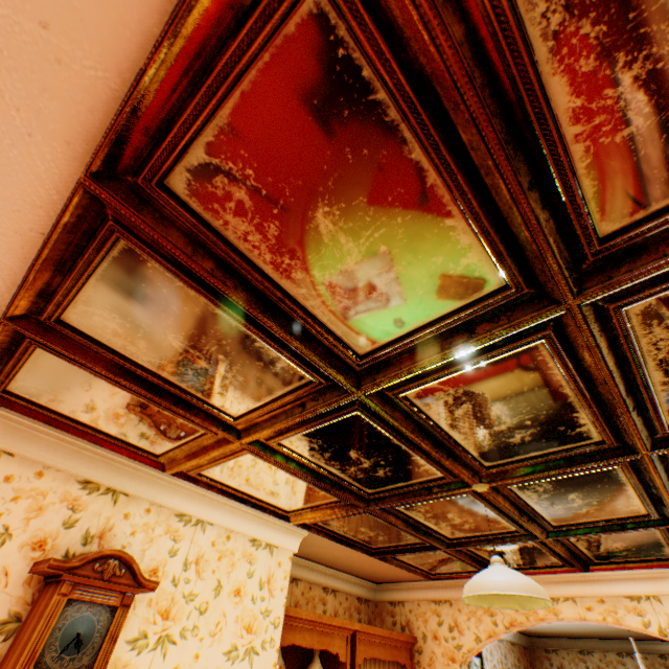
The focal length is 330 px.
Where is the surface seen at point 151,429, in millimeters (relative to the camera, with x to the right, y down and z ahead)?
(-1277, 658, 2328)

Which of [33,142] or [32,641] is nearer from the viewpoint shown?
[33,142]

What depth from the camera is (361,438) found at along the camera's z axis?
2.18 metres

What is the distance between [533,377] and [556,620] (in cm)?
453

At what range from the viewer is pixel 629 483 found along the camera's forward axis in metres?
2.32

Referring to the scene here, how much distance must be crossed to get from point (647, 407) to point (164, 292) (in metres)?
2.37

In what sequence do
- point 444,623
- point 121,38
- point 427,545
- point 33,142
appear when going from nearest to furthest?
point 121,38 → point 33,142 → point 427,545 → point 444,623

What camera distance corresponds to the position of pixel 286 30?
2.64 feet

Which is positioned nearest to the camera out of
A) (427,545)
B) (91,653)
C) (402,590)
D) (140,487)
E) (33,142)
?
(33,142)

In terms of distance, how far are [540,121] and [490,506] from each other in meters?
2.83

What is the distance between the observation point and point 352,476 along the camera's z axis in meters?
2.61

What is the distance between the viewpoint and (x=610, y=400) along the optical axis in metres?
1.61

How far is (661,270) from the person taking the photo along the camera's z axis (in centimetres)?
111

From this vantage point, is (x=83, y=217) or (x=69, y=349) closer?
(x=83, y=217)

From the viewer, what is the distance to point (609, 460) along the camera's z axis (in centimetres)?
202

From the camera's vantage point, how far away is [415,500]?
2713 mm

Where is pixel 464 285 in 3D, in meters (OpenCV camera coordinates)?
(0.50, -0.19, 1.28)

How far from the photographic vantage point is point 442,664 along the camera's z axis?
14.8 feet

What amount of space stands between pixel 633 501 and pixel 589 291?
2361 mm

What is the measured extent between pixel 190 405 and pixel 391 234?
158 cm

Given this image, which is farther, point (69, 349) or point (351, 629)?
point (351, 629)

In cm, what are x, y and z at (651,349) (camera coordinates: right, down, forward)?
(136, 6, 143)

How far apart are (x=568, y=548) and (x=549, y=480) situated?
175 centimetres
